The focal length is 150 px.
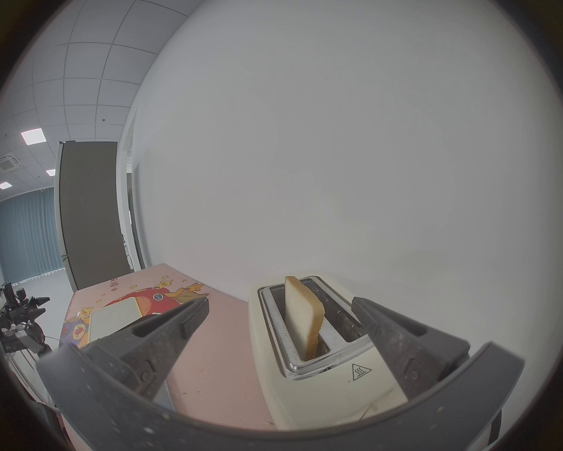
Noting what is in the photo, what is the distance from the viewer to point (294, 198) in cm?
29.9

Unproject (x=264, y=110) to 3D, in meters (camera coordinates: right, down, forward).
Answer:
(-0.037, -0.263, 0.297)

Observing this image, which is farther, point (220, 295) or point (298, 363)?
point (220, 295)

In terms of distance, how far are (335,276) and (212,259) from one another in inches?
15.62

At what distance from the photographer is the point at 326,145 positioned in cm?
25.0

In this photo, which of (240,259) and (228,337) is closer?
(228,337)

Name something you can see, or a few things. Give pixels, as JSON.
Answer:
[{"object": "bread", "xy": [305, 317]}, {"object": "board", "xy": [115, 317]}, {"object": "toaster", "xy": [329, 376]}]

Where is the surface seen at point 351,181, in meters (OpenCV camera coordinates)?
(0.122, -0.075, 0.241)

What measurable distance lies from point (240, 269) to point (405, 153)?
0.46 m

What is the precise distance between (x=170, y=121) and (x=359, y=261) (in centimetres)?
94.4

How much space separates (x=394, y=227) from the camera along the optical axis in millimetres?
218

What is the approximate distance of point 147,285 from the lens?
50.2cm

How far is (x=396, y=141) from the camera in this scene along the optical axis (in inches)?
7.53

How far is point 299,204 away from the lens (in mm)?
296

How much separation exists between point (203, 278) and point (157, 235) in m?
0.55

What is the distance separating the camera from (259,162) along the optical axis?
0.33 metres

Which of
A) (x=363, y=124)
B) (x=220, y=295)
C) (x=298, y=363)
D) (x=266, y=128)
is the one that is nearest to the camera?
(x=298, y=363)

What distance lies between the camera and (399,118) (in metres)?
0.18
